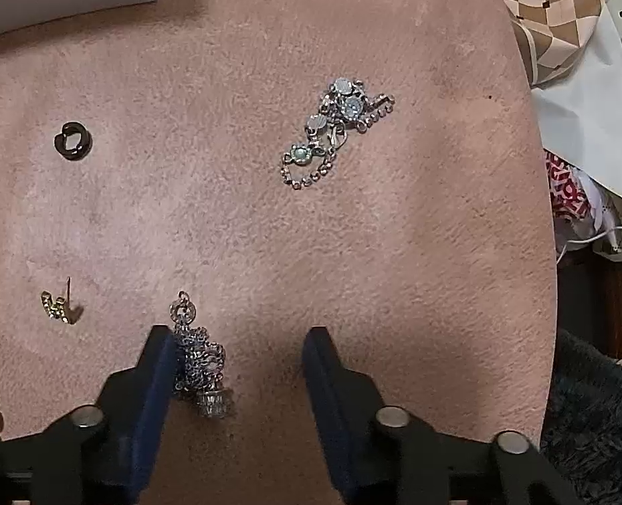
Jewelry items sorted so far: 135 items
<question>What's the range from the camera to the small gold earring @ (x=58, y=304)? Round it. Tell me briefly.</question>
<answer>Approximately 5 inches.</answer>
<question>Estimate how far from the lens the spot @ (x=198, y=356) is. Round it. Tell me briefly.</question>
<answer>Depth: 5 inches.</answer>
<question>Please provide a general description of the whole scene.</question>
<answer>Several small pieces of jewelry, in silver, gold and dark tones, lie spread out on a pinkish surface. A dark gripper reaches in from the bottom edge, and assorted fabrics are visible along the right side.</answer>
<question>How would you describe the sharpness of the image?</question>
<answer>The image is somewhat soft and grainy, although the main objects remain recognizable.</answer>
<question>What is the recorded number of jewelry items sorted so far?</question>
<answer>The recorded number of jewelry items sorted so far is 135 items.</answer>
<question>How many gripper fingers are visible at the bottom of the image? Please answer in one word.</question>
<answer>Two</answer>
